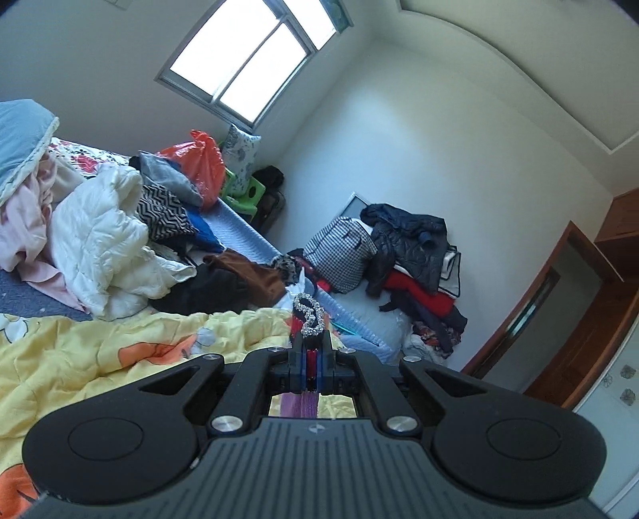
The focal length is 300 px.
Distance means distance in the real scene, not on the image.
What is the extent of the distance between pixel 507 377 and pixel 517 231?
2.441m

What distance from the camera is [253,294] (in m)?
0.822

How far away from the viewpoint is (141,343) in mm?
411

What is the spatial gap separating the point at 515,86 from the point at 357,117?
1566 millimetres

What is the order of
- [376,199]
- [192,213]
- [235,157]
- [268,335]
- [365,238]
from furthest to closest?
[376,199] → [235,157] → [365,238] → [192,213] → [268,335]

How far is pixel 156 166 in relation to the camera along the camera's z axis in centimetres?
91.9

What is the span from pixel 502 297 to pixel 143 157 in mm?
2640

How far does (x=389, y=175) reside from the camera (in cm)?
252.1

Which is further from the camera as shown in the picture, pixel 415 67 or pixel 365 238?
pixel 415 67

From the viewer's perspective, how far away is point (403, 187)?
97.55 inches

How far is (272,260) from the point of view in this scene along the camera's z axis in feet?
3.766

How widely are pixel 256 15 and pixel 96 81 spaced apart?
1.199 metres

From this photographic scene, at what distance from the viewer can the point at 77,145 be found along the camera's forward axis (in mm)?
845

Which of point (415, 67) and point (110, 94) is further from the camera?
point (415, 67)

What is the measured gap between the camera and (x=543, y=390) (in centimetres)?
189.7

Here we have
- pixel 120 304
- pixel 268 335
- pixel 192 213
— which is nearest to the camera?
pixel 120 304

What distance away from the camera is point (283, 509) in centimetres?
3.8

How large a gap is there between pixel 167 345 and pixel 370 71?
3109 mm

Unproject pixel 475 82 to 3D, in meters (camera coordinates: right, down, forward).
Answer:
(1.528, -1.761, 2.115)

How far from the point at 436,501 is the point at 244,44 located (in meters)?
2.389

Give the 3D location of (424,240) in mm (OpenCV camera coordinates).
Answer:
(799, -194, 2063)

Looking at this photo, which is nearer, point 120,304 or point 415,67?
point 120,304

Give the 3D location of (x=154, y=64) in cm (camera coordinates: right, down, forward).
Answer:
(-96.9, -122.8, 128.9)
